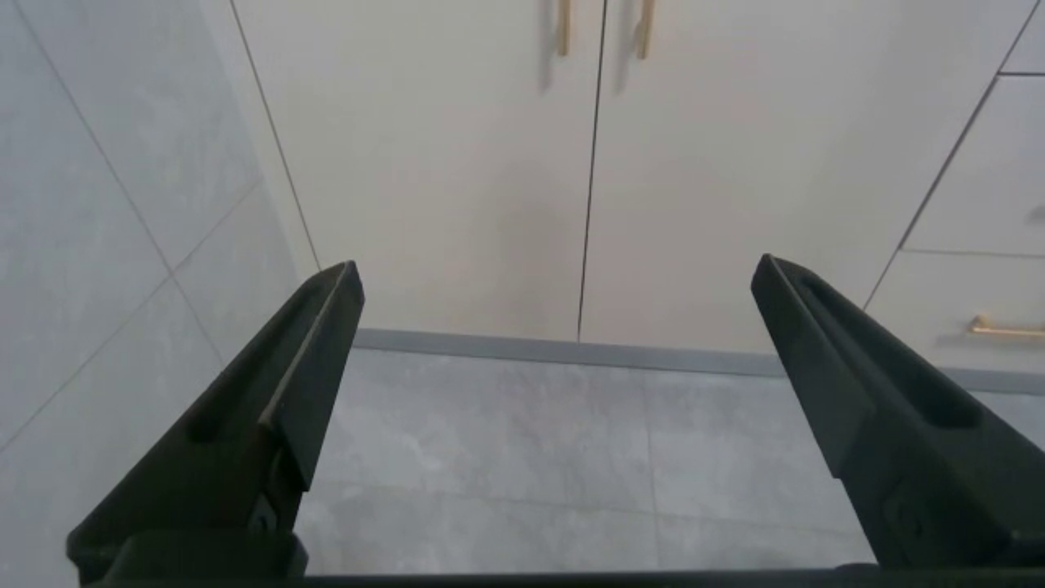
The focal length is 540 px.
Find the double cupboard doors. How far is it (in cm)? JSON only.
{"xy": [474, 180], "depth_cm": 69.5}
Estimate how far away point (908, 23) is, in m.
0.53
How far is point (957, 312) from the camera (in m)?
0.77
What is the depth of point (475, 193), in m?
0.71
